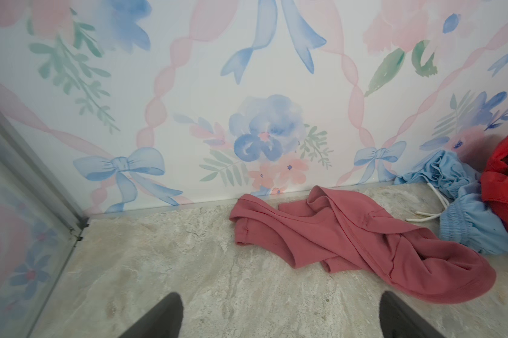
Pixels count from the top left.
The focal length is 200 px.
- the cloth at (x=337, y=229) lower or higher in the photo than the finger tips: higher
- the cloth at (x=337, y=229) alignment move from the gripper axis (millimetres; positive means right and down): 117, 171
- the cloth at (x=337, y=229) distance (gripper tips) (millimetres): 338
